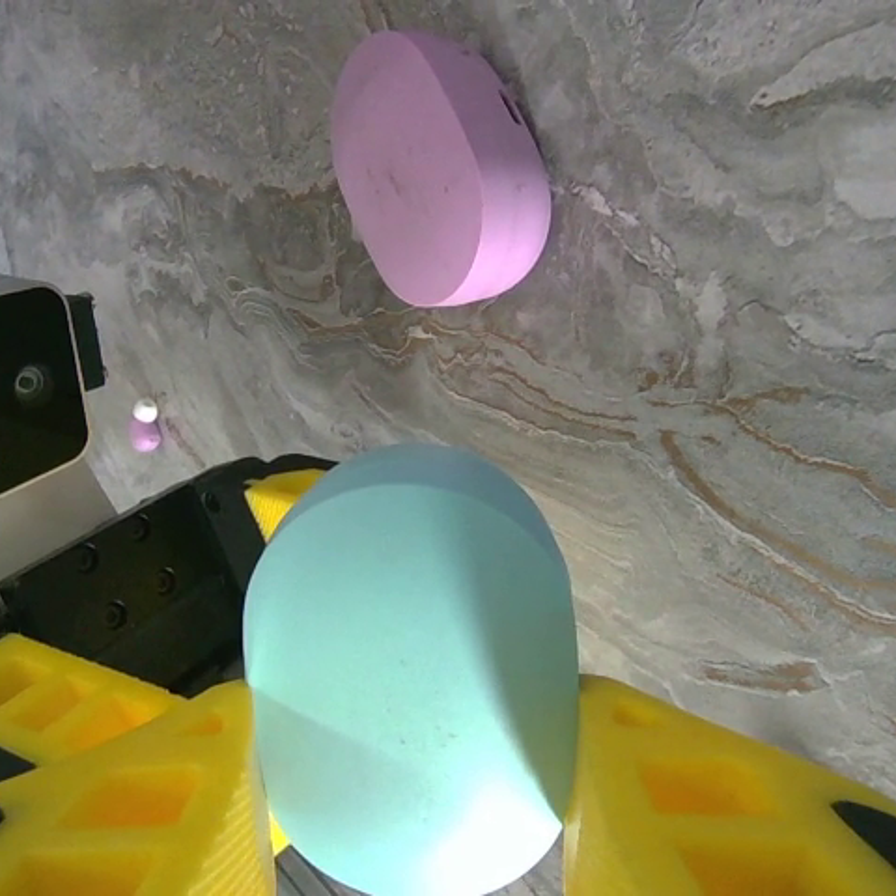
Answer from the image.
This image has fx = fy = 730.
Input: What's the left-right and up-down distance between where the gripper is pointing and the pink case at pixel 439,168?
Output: 0.5 cm right; 6.1 cm up
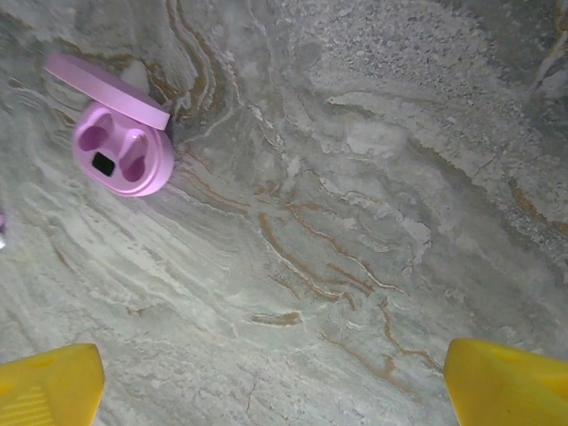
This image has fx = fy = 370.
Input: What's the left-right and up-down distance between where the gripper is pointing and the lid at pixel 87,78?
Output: 7.3 cm left; 6.1 cm up
